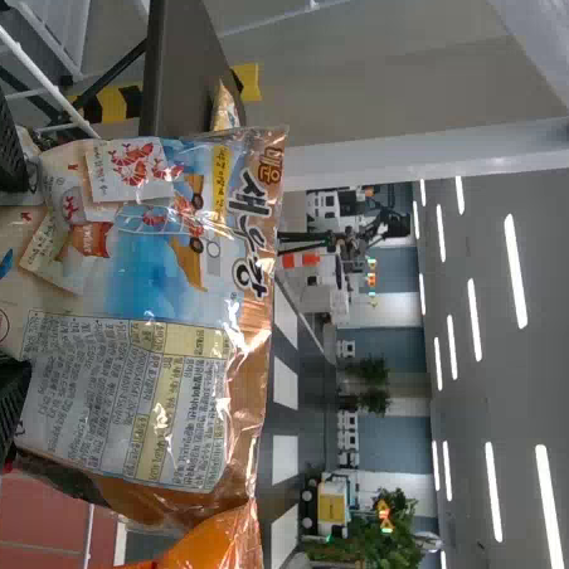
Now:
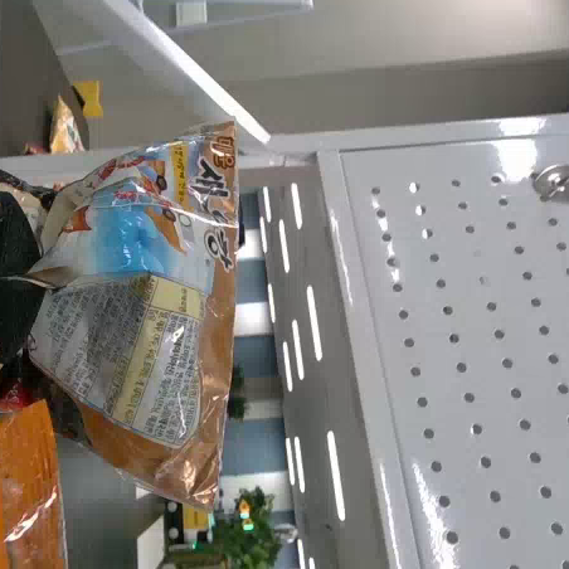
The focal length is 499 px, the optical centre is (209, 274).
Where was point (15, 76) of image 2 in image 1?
[180, 62]
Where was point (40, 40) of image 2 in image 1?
[204, 24]
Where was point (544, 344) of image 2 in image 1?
out of view
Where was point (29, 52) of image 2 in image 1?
[194, 36]
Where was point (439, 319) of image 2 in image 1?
out of view
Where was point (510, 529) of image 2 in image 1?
out of view
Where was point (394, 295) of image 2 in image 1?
out of view
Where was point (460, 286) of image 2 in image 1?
out of view
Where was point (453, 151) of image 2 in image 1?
out of view
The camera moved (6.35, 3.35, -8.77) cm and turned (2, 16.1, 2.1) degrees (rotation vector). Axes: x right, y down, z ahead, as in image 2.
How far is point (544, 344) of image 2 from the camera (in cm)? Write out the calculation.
In image 1: out of view, so can't triangulate
Depth ≈ 27.0 cm
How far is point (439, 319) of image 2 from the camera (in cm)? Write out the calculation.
In image 1: out of view, so can't triangulate
Depth ≈ 27.8 cm
